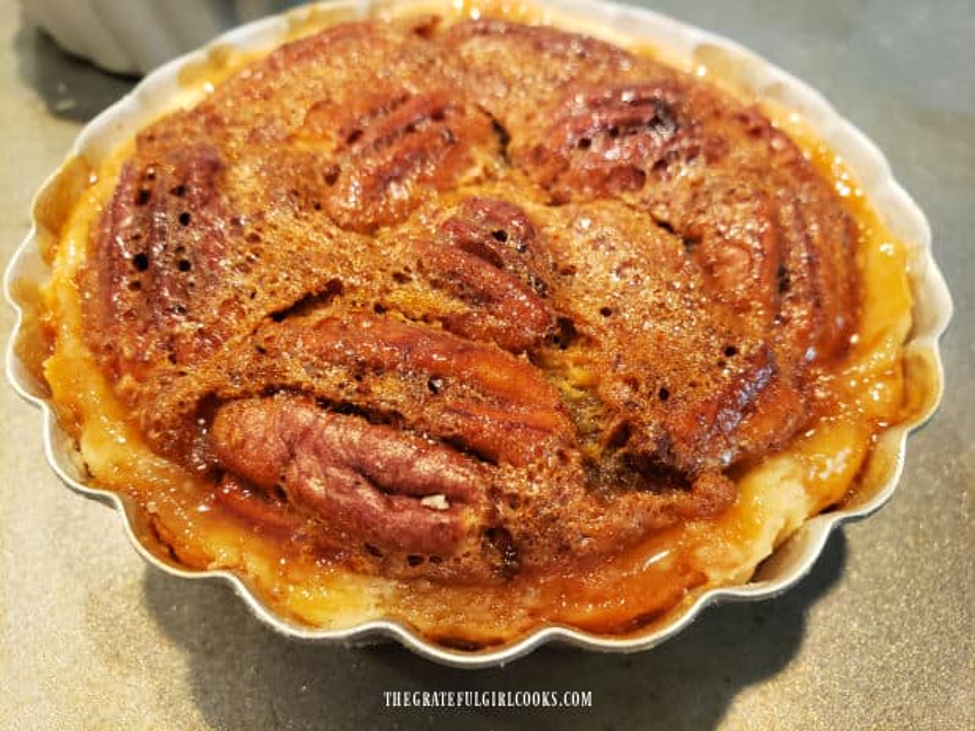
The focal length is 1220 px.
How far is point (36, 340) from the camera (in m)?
0.13
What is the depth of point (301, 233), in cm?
13.2
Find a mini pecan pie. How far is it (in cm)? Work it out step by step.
Position in the image: (464, 321)
Edge pixels: (80, 315), (860, 327)
Size in the image = sqrt((860 - 80)**2 + (327 - 315)**2) = 780 px
Actual size ~ 8.2 cm
Distance from the camera = focal length * actual size / size in the image = 1220 * 8.2 / 780 = 12.8 cm
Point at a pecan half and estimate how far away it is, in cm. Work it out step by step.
Position in the image: (425, 381)
Edge pixels: (264, 334), (570, 425)
Size in the image = sqrt((570 - 264)**2 + (425 - 334)**2) = 319 px
Actual size ~ 3.1 cm
Distance from the camera = focal length * actual size / size in the image = 1220 * 3.1 / 319 = 11.9 cm
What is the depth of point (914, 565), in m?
0.15
